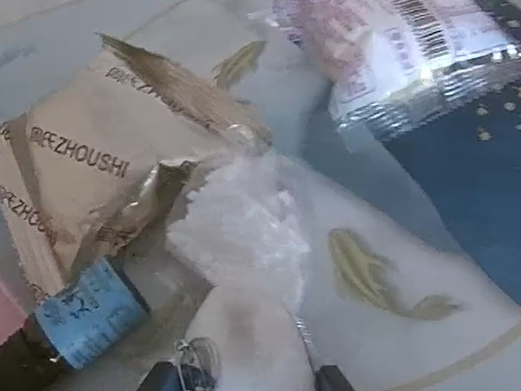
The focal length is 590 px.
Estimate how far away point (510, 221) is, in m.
0.193
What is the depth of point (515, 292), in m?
0.179
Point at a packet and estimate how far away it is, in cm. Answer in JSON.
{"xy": [104, 157], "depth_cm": 21.2}
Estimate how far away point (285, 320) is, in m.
0.146
